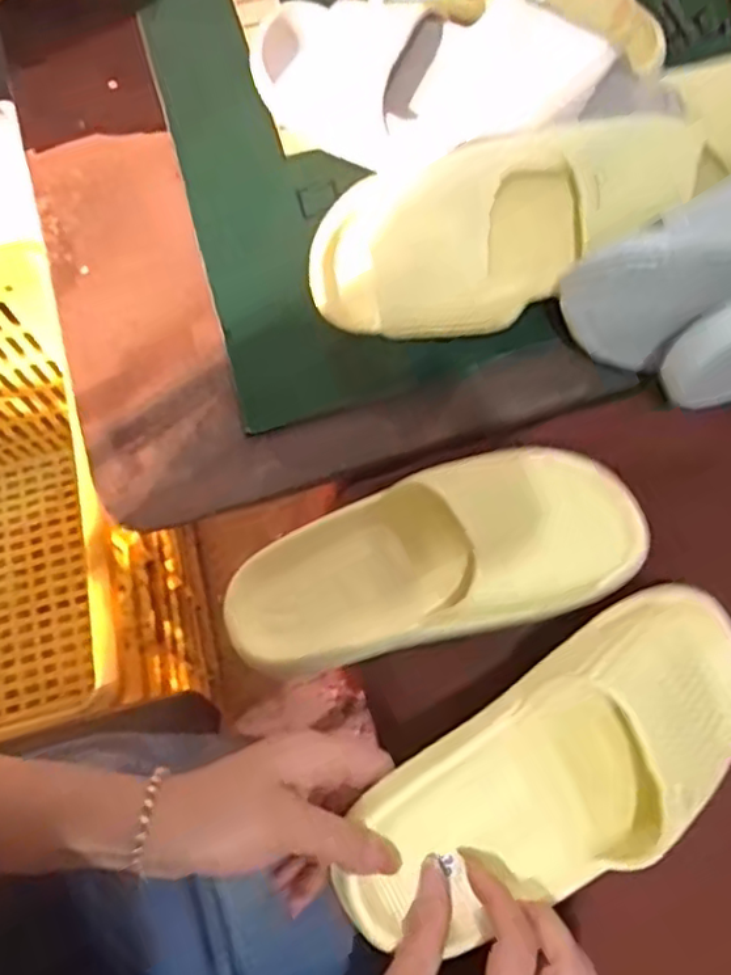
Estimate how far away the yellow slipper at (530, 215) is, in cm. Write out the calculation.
Edges: (310, 289), (704, 155)
True size across the view ≈ 27.6 cm
Size in the image = sqrt((704 - 310)^2 + (289 - 155)^2) = 416 px
Focal length ≈ 770 px
Depth = focal length * true size / size in the image = 770 * 27.6 / 416 = 51.1 cm
